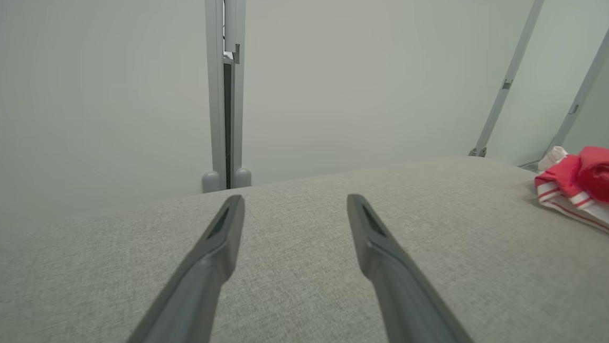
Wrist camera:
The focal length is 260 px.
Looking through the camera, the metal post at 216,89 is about 52.9 centimeters away.
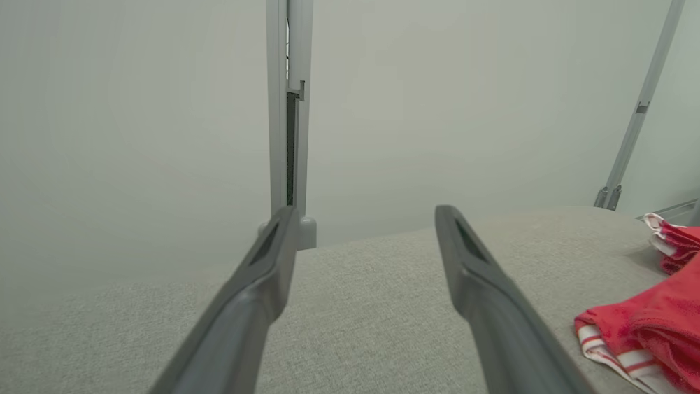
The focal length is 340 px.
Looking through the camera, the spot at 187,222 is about 62.4 centimeters away.
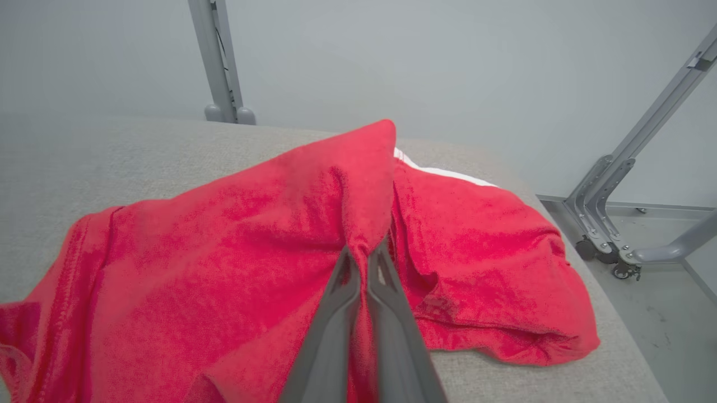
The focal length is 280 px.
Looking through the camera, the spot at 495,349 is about 17.2 centimeters away.
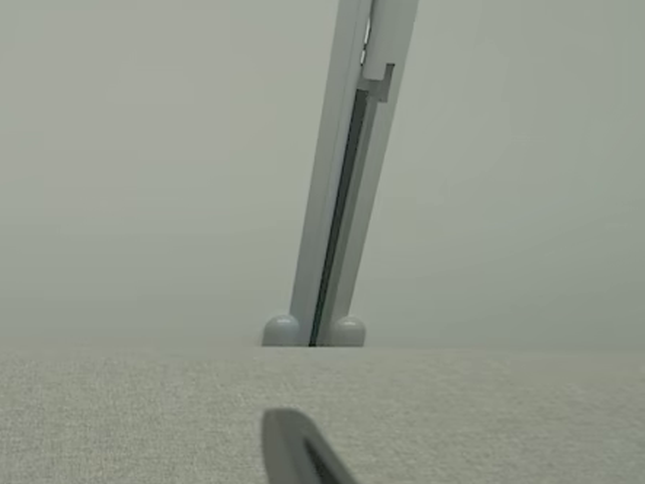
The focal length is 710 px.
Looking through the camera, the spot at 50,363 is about 41.1 centimeters away.
